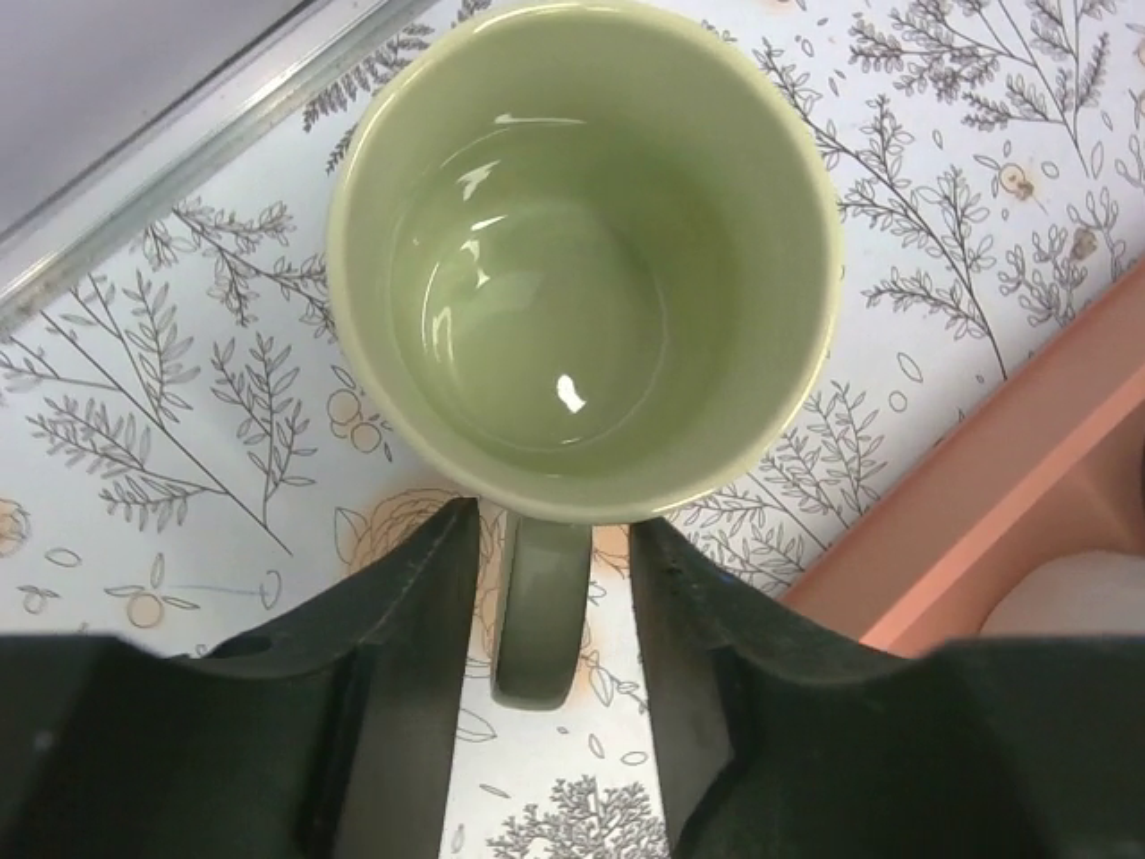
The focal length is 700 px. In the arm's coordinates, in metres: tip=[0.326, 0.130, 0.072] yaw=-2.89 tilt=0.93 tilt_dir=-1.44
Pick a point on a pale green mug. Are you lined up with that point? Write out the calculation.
Pale green mug: pixel (582, 251)
Going straight down, the gripper lands at: (552, 520)
Offset right in the image ≈ 0.011 m
Offset up in the image ≈ 0.065 m
Image right, in the arm's axes = (cos(yaw), sin(yaw)) = (cos(-2.89), sin(-2.89)) = (-0.969, -0.249)
Image up, in the arm's axes = (-sin(yaw), cos(yaw)) = (0.249, -0.969)
Move = offset right × image right + offset up × image up = 0.011 × (-0.969, -0.249) + 0.065 × (0.249, -0.969) = (0.006, -0.066) m
Target = tip + move = (0.326, 0.130) + (0.006, -0.066) = (0.332, 0.064) m
Distance to move = √(0.006² + (-0.066)²) = 0.066 m
Lined up (within 0.02 m)? 0.066 ≥ 0.02, so no
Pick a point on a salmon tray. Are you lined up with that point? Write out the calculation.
Salmon tray: pixel (1002, 484)
Going straight down, the gripper lands at: (552, 520)
Offset right in the image ≈ 0.123 m
Offset up in the image ≈ 0.006 m
Image right, in the arm's axes = (cos(yaw), sin(yaw)) = (cos(-2.89), sin(-2.89)) = (-0.969, -0.249)
Image up, in the arm's axes = (-sin(yaw), cos(yaw)) = (0.249, -0.969)
Move = offset right × image right + offset up × image up = 0.123 × (-0.969, -0.249) + 0.006 × (0.249, -0.969) = (-0.118, -0.036) m
Target = tip + move = (0.326, 0.130) + (-0.118, -0.036) = (0.208, 0.094) m
Distance to move = √((-0.118)² + (-0.036)²) = 0.123 m
Lined up (within 0.02 m)? 0.123 ≥ 0.02, so no
